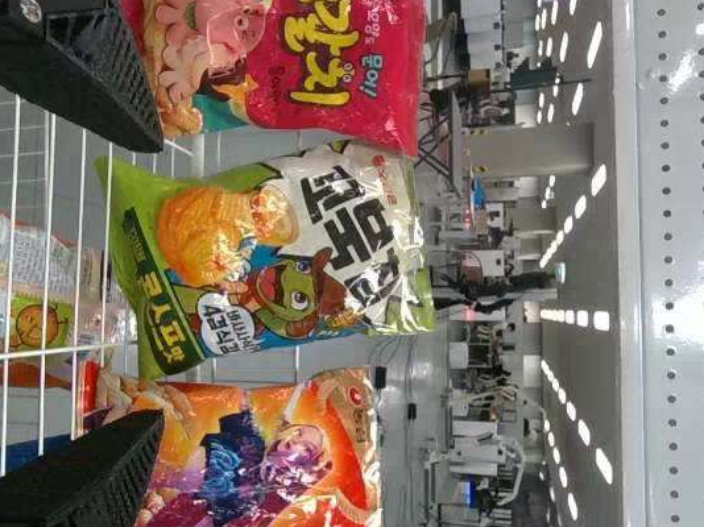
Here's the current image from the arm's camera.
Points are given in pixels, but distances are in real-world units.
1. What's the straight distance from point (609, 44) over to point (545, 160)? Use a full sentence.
Point (609, 44) and point (545, 160) sit about 594.2 cm from each other.
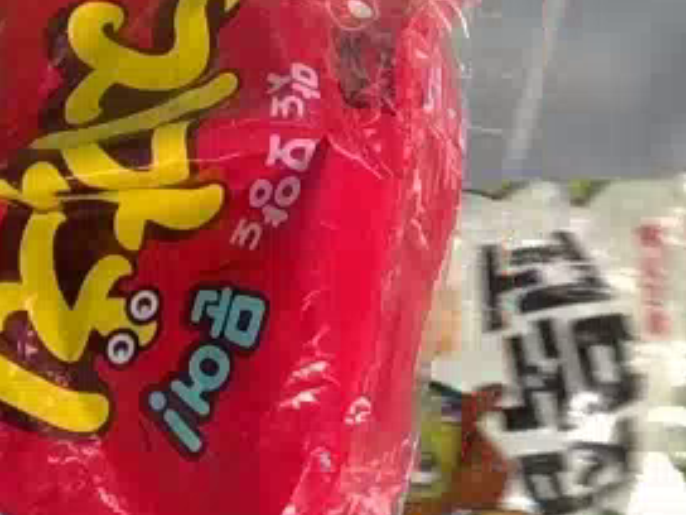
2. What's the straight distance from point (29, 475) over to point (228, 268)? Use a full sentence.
Point (29, 475) and point (228, 268) sit about 5.3 cm from each other.
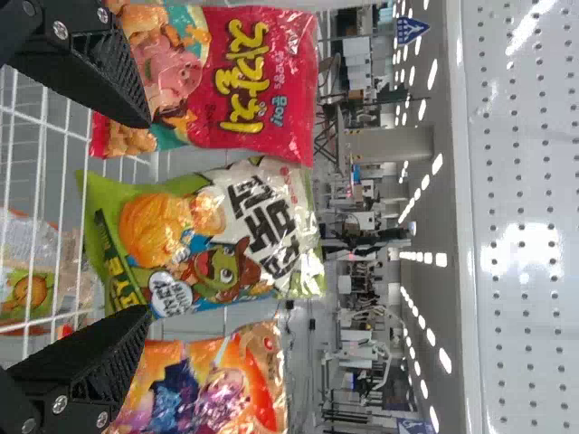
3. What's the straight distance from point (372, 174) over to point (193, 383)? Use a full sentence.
Point (372, 174) and point (193, 383) sit about 607.6 cm from each other.
